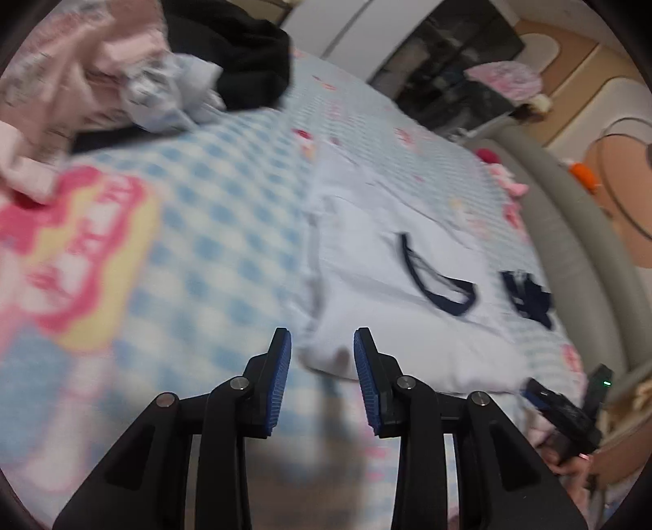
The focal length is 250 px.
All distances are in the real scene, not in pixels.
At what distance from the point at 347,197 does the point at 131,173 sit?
0.690 ft

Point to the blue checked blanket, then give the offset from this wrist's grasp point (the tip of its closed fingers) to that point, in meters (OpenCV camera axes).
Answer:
[212,253], offset (-0.063, -0.045, 0.009)

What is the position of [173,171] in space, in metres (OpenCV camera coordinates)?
(-0.102, -0.070, 0.146)

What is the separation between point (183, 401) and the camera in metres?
0.07

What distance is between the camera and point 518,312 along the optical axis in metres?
0.42

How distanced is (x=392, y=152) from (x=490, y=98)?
6.736ft

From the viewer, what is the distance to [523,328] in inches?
15.14

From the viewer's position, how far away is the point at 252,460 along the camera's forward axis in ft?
0.30

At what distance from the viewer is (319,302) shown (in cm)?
16.8

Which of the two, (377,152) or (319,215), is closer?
(319,215)

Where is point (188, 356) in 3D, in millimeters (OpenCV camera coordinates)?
(-62, 41, 103)

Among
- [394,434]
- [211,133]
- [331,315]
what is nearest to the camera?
[394,434]

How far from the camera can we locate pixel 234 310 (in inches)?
5.17

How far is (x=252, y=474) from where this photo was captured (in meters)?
0.09

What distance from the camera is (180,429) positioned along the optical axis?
0.06 meters

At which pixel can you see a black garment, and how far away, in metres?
(236, 61), 0.224 metres

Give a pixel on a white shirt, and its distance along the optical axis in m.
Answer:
(408,343), 0.176 m

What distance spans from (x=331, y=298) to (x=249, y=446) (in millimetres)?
106

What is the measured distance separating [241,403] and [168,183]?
14.3cm

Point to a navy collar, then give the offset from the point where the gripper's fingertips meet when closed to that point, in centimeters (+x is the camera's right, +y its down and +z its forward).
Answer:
[432,281], offset (13.7, -2.2, 15.1)

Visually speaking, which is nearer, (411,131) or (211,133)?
(211,133)
